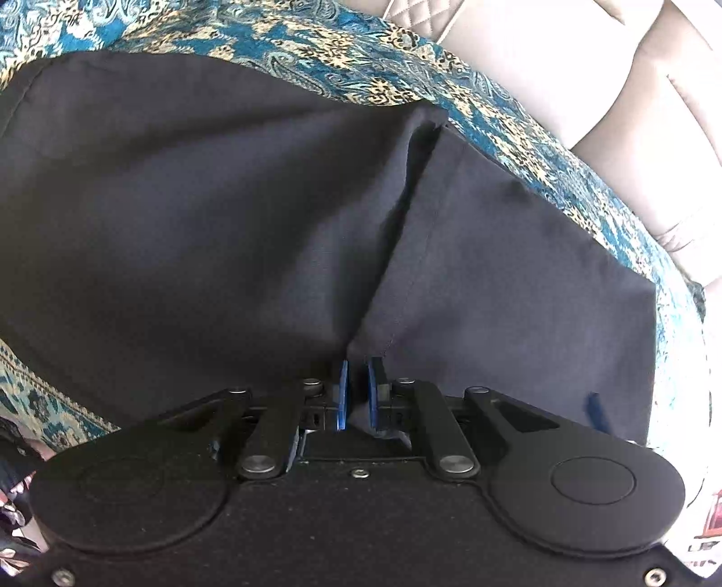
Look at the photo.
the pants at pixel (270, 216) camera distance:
6.8 inches
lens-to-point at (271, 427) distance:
2.9 inches
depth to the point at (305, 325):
6.6 inches
